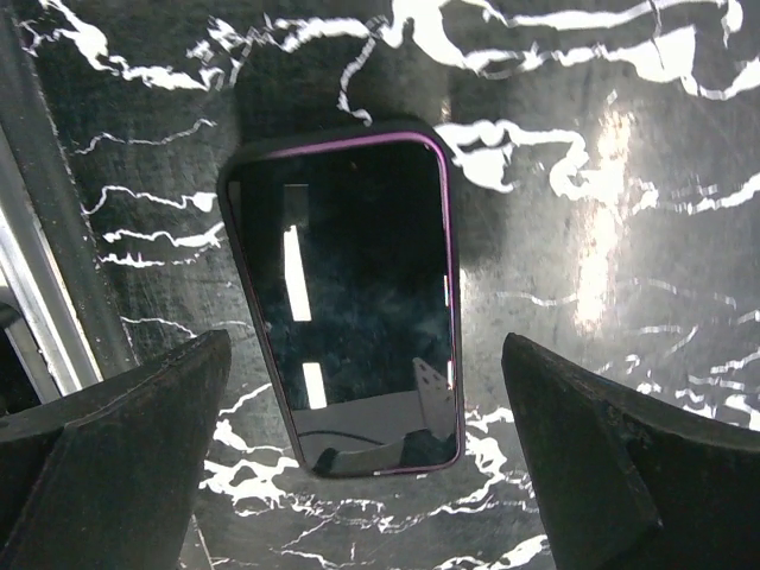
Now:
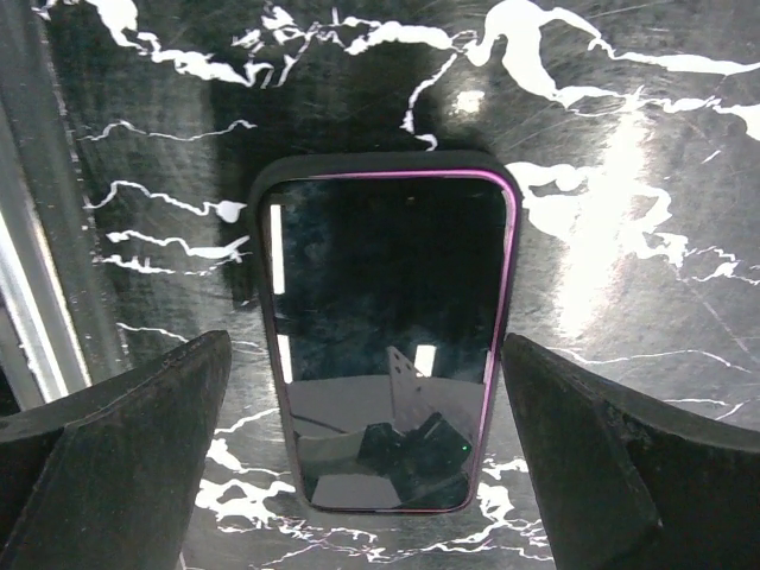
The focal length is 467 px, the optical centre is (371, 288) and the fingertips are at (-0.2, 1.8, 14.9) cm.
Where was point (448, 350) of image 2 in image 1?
[410, 302]
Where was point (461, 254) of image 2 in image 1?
[406, 211]
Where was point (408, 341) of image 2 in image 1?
[373, 297]
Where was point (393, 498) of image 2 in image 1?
[389, 457]
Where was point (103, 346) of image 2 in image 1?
[112, 346]
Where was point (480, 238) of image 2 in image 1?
[420, 194]
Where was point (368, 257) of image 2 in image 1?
[324, 221]
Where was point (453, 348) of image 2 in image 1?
[414, 299]
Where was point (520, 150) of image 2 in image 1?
[444, 114]
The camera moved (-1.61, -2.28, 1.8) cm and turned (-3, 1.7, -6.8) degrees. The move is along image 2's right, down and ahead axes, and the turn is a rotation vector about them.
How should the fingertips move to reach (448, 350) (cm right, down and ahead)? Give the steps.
Same point in image 1: (410, 302)
Lens distortion: small
Without the rotation = (410, 302) rotated by (3, -1.7, 6.8) degrees = (396, 281)
Parallax in y = 281 - 350 = -69 px
Pixels from centre = 281 - 288 = -7 px
Depth = (focal length * move down - pixels from centre * move ahead) / parallax = (467 * (-2.28) - (-7) * 1.8) / (-69) = (-1064.76 - (-12.6)) / (-69) = -1052.16 / (-69) = 15.2 cm
Right of the camera = (x - centre x) * depth / focal length = (448 - 371) * 15.2 / 467 = 2.5 cm
Down from the camera = (y - centre y) * depth / focal length = (350 - 288) * 15.2 / 467 = 2.0 cm
Offset = (right, down, depth) - fingertips = (2.5, 2.0, 15.2) - (-0.2, 1.8, 14.9) = (2.7, 0.2, 0.3) cm
Is that point where the fingertips would close? maybe
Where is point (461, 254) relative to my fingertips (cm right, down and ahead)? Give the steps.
Same point in image 1: (406, 211)
Lens distortion: small
Without the rotation = (406, 211) rotated by (3, -1.7, 6.8) degrees = (403, 190)
Parallax in y = 190 - 254 = -64 px
Pixels from centre = 190 - 288 = -98 px
Depth = (focal length * move down - pixels from centre * move ahead) / parallax = (467 * (-2.28) - (-98) * 1.8) / (-64) = (-1064.76 - (-176.4)) / (-64) = -888.36 / (-64) = 13.9 cm
Right of the camera = (x - centre x) * depth / focal length = (461 - 371) * 13.9 / 467 = 2.7 cm
Down from the camera = (y - centre y) * depth / focal length = (254 - 288) * 13.9 / 467 = -1.0 cm
Offset = (right, down, depth) - fingertips = (2.7, -1.0, 13.9) - (-0.2, 1.8, 14.9) = (2.9, -2.8, -1.0) cm
Is that point where the fingertips would close? no
